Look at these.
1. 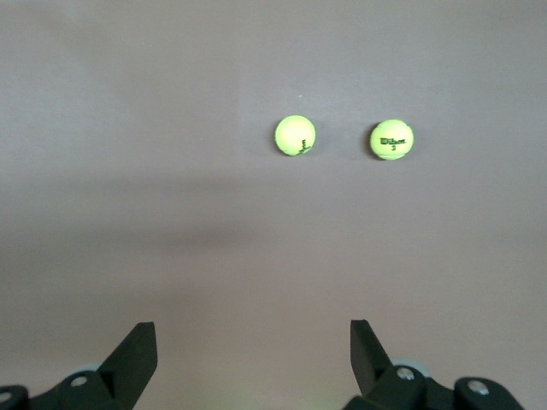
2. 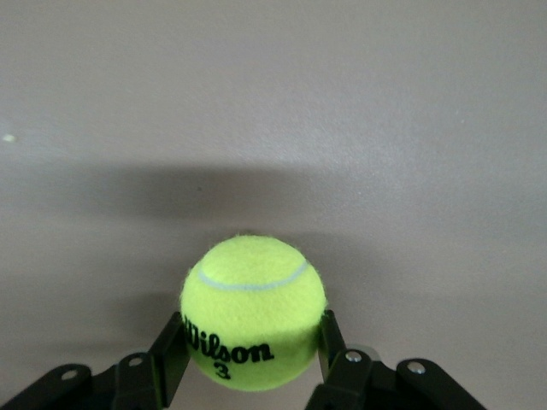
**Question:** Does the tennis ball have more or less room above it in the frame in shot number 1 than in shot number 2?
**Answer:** less

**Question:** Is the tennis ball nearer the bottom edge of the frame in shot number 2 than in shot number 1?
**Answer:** yes

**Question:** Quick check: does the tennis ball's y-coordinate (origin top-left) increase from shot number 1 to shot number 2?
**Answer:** yes

